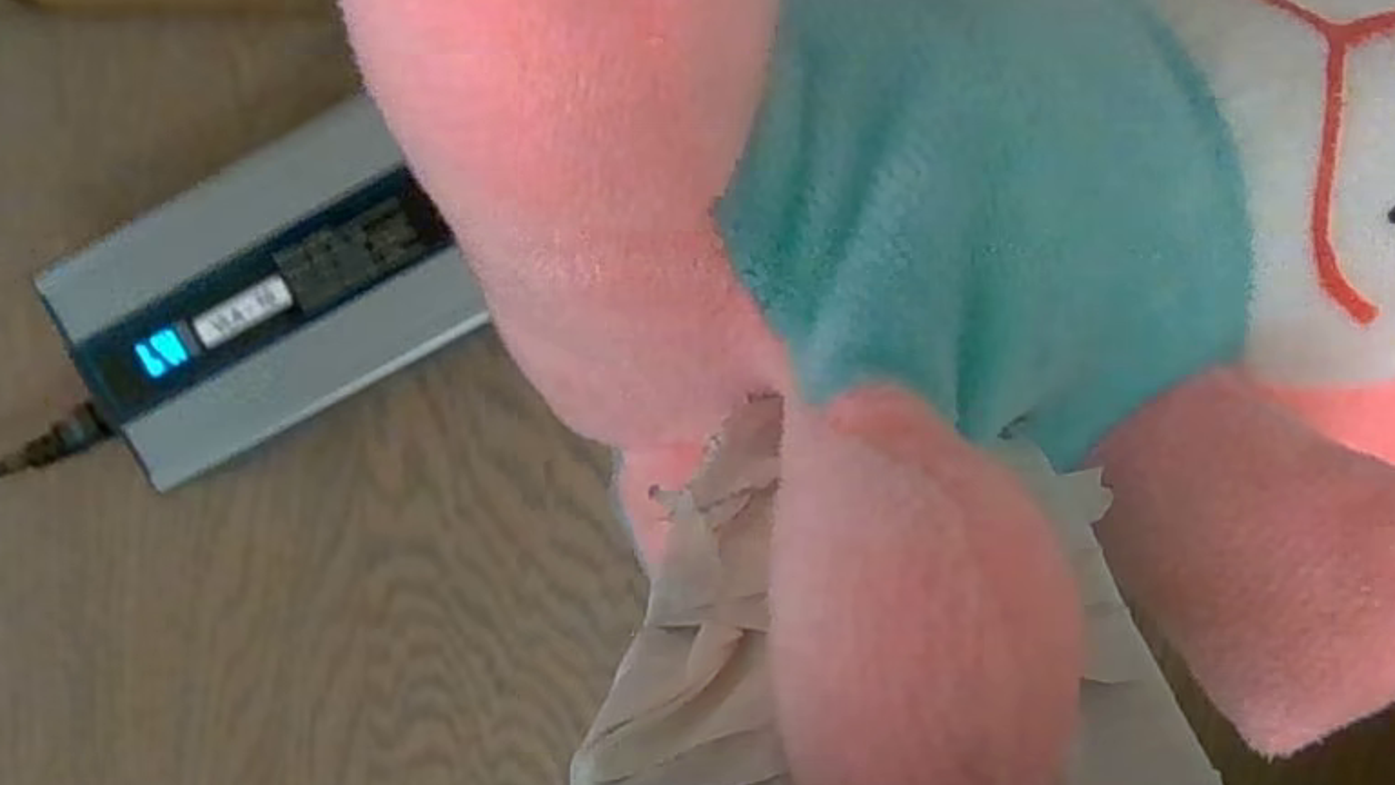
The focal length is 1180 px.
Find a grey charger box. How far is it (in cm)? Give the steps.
Position in the image: (278, 288)
Opposite edges: (200, 184), (323, 407)
Apparent size = sqrt((323 - 200)**2 + (407 - 184)**2) = 255 px
Physical size ~ 10.3 cm
Distance from the camera = focal length * physical size / apparent size = 1180 * 10.3 / 255 = 47.7 cm
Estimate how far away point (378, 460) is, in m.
0.553
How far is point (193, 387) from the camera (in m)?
0.495
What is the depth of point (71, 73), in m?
0.526
